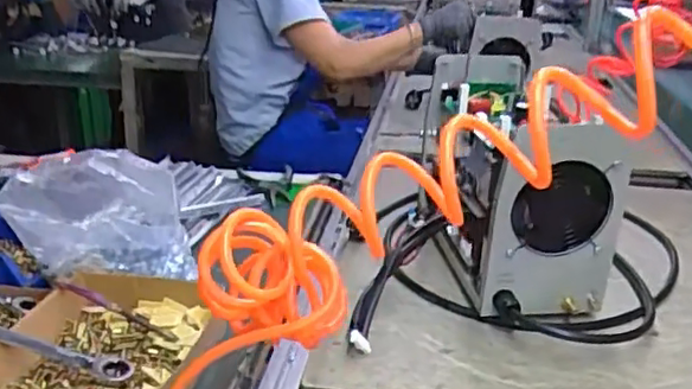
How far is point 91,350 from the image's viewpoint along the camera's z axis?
0.699 m

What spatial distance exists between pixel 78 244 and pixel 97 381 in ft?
0.628

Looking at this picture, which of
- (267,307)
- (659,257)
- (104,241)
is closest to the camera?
(267,307)

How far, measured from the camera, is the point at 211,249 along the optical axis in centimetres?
48.6

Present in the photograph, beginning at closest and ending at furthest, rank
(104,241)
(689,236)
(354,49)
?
(104,241) < (689,236) < (354,49)

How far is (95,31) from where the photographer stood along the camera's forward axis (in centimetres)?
261.1

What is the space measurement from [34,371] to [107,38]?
214.9 cm

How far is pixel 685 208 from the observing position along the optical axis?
1216 mm

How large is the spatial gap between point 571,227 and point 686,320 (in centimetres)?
20.4

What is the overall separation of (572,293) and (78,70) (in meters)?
1.947

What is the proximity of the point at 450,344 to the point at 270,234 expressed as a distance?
1.161 ft

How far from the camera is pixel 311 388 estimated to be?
704mm

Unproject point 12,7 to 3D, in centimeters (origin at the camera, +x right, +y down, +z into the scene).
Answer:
(-110.9, -61.3, 245.0)

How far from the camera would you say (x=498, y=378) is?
0.722 metres

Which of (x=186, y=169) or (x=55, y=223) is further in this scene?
(x=186, y=169)

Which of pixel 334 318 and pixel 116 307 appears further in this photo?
pixel 116 307

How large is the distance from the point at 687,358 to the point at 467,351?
0.814 ft

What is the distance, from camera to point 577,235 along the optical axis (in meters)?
0.817

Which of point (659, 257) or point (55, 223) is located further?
point (659, 257)

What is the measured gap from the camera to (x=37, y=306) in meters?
0.730

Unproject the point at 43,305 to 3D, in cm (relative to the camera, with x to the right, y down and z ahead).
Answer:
(-31.3, 11.6, 73.1)

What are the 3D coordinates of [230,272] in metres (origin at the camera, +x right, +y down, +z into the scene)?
(-0.078, 0.053, 0.475)

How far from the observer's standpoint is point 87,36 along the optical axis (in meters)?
2.631
